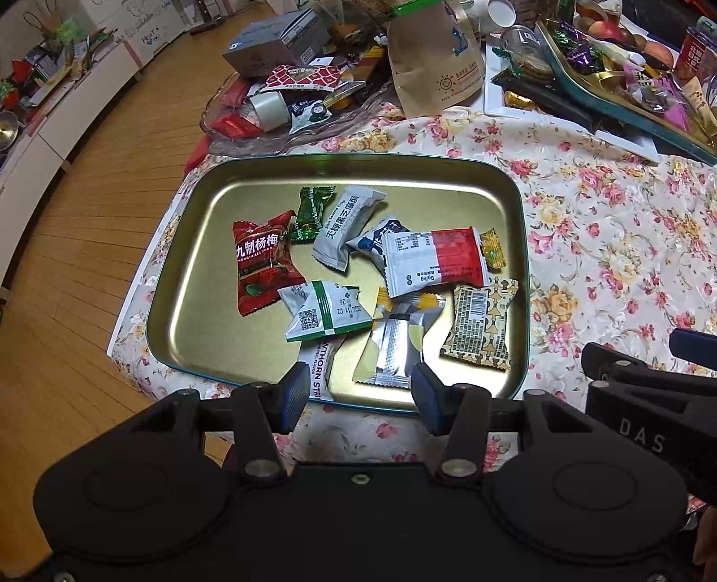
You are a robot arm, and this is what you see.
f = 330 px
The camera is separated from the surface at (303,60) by 33 cm.
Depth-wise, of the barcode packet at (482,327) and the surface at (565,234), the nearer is the barcode packet at (482,327).
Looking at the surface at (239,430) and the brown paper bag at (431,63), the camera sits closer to the surface at (239,430).
